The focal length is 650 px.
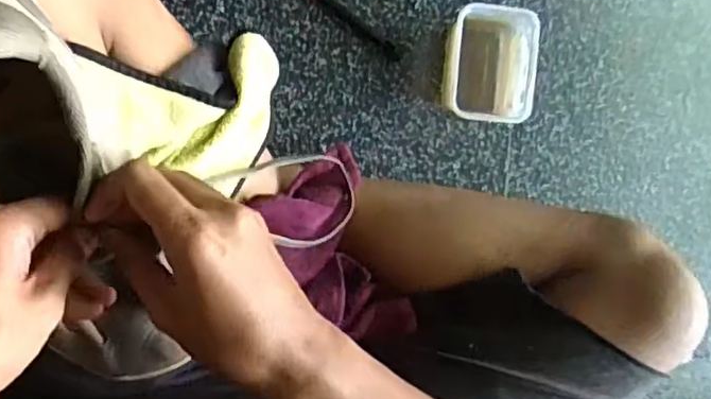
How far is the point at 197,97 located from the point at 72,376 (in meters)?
0.21

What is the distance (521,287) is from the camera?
0.52m

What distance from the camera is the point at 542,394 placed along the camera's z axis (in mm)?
514

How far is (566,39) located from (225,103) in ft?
1.96

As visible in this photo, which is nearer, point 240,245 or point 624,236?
point 240,245

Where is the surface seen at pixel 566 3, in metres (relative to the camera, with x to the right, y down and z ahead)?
(0.270, -0.254, 0.879)

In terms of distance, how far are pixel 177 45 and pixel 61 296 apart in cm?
19.7

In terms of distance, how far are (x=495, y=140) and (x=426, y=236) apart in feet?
0.66

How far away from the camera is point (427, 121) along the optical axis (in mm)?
679

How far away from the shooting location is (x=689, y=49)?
93.2 centimetres

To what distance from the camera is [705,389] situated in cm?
96.1

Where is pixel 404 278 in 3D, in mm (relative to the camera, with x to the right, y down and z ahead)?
(40, 66, 546)

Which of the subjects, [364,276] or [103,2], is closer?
[103,2]

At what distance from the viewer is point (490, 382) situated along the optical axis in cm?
52.5

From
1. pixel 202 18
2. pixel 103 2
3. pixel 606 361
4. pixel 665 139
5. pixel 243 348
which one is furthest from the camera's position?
pixel 665 139

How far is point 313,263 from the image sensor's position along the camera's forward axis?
527 millimetres

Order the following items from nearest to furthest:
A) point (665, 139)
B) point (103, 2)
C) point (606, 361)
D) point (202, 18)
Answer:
point (103, 2)
point (606, 361)
point (202, 18)
point (665, 139)

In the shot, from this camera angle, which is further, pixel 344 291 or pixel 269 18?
pixel 269 18

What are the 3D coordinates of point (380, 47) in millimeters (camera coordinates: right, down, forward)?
(24, -153, 658)

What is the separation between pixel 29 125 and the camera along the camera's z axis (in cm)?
33.6

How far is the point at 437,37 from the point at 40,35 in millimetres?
464

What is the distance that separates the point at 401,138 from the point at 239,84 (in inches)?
10.58

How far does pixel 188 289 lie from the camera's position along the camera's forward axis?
12.29 inches
